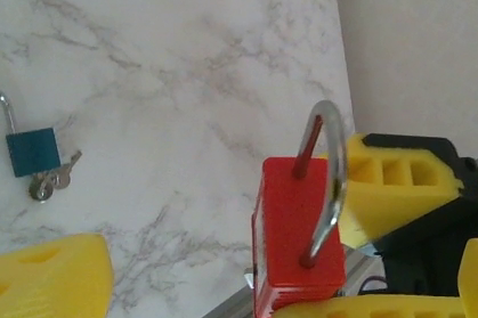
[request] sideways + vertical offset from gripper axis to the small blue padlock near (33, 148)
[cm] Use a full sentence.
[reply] To center the small blue padlock near (33, 148) on the tool axis, the gripper moves 14.2 cm to the left and 6.3 cm down.
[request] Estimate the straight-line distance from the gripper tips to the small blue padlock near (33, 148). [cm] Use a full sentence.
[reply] Distance from the claw tips to the small blue padlock near (33, 148) is estimated at 20.8 cm.
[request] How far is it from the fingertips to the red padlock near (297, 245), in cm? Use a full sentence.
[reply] Distance from the claw tips to the red padlock near (297, 245) is estimated at 2.6 cm.
